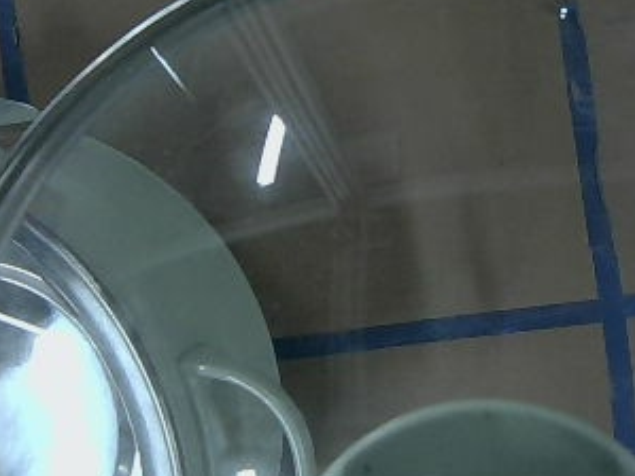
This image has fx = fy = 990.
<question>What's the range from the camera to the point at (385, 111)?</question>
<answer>~41.3cm</answer>
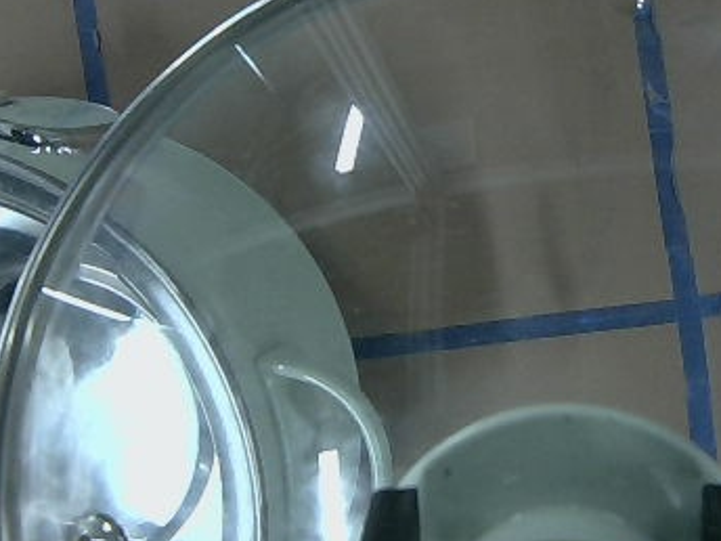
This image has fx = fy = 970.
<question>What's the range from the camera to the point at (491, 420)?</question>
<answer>~16.6cm</answer>
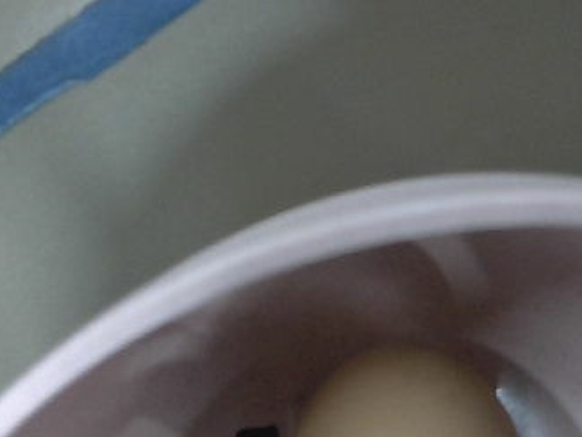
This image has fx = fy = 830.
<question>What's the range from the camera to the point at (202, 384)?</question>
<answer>~16.1cm</answer>
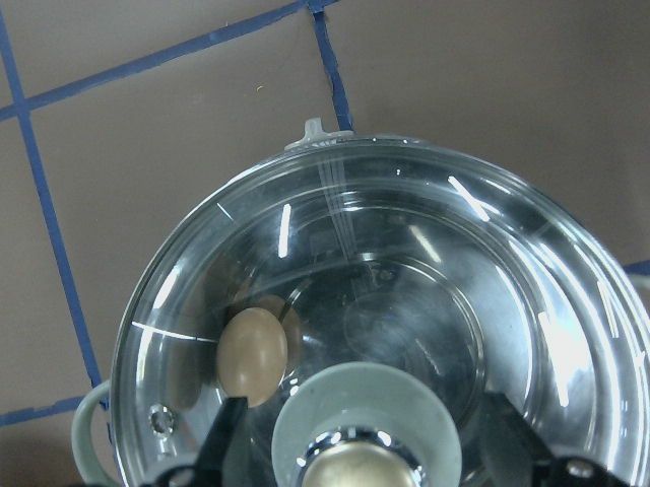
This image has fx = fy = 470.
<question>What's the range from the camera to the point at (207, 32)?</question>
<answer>~34.7cm</answer>
